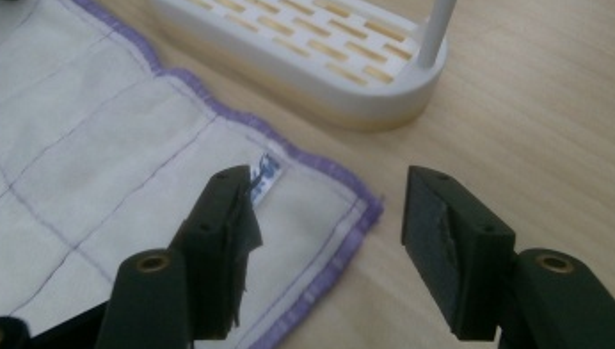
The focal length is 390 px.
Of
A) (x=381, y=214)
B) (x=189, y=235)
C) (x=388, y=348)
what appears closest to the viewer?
(x=189, y=235)

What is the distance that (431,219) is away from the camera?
3.48 inches

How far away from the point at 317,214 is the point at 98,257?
0.09 m

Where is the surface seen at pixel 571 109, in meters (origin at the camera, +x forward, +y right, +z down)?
(0.185, 0.124, -0.031)

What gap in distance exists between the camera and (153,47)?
0.21 m

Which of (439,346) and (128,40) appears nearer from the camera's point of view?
(439,346)

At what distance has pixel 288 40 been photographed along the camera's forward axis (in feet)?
0.63

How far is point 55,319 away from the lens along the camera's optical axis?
0.14 meters

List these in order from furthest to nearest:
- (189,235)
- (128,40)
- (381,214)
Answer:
(128,40) > (381,214) > (189,235)

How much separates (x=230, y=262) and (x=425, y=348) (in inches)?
3.71

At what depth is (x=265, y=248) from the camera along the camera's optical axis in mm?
153

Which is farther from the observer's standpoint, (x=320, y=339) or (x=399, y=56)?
(x=399, y=56)

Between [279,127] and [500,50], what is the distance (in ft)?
0.40

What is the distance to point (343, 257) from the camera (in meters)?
0.15

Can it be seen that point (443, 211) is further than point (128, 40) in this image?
No

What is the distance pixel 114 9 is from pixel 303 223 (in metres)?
0.17

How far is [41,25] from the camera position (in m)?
0.22

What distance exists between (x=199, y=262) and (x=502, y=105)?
6.65 inches

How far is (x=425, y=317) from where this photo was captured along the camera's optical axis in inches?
5.55

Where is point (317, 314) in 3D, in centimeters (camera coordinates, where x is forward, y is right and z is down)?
(14.2, 0.3, 5.1)

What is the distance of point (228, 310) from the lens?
0.241 ft

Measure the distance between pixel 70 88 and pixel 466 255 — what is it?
0.20m

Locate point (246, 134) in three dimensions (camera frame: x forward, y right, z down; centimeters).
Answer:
(17.9, -2.9, -1.9)
